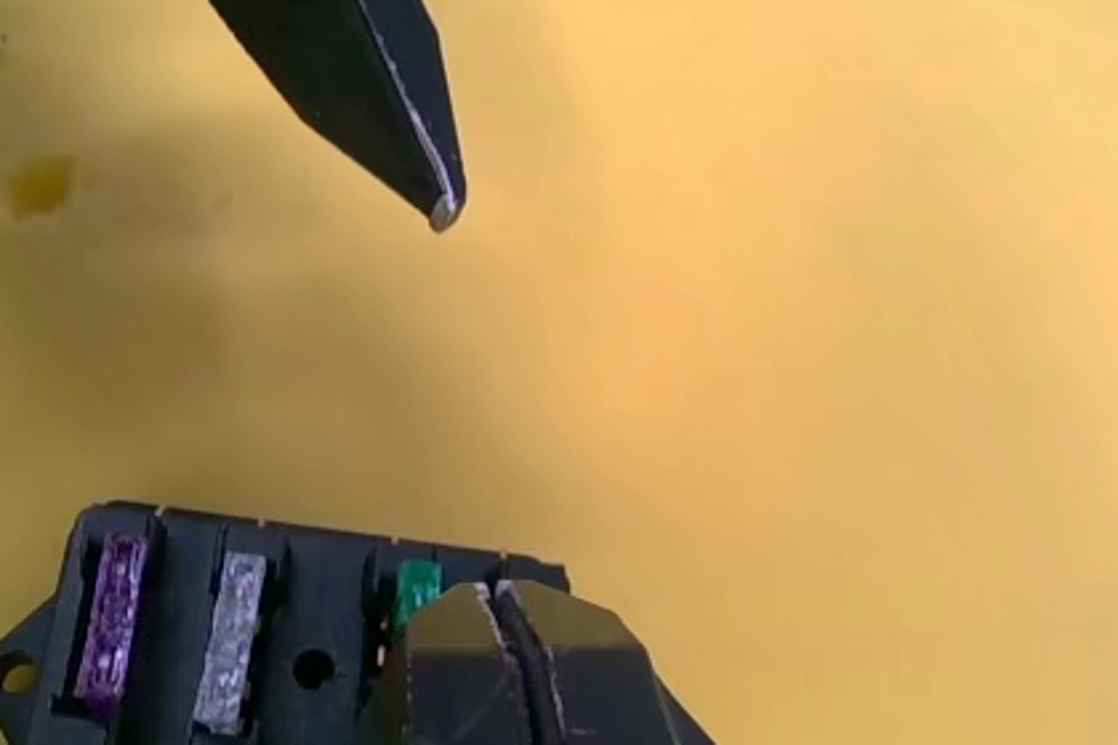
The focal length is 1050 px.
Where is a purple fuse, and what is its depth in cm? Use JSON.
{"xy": [105, 650], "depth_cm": 12.6}
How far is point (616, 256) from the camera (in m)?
0.179
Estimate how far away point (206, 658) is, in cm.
12.9
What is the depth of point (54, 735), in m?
0.121
